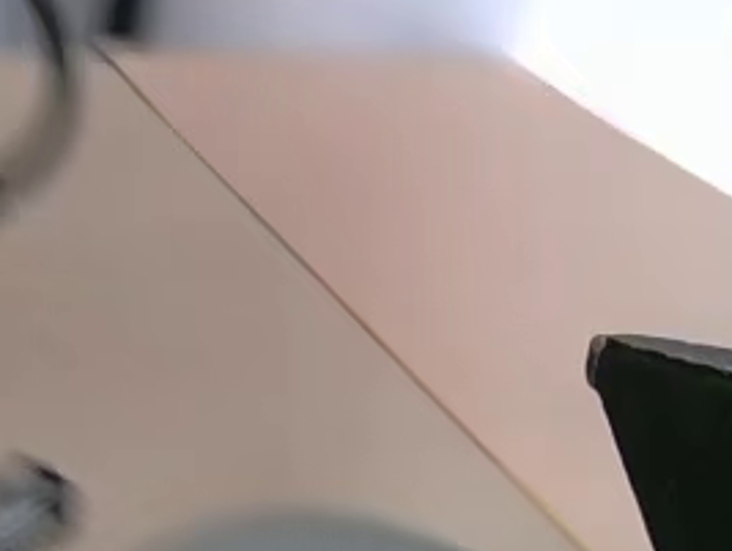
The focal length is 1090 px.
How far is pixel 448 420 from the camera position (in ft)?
1.53

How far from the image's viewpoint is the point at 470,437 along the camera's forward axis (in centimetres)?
46.1

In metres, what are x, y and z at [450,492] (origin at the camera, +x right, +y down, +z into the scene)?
(0.031, 0.083, 0.426)

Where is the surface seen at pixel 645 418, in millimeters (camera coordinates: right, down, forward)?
(24, 12, 100)

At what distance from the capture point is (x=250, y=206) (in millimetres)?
579

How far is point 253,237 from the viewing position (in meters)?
0.55

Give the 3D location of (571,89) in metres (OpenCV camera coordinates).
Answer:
(0.166, -0.154, 0.932)

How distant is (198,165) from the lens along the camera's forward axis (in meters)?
0.60

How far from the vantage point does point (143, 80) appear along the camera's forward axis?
0.70m

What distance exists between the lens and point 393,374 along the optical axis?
484 millimetres

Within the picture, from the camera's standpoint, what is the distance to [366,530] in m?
0.13

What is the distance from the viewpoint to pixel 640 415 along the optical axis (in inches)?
3.98
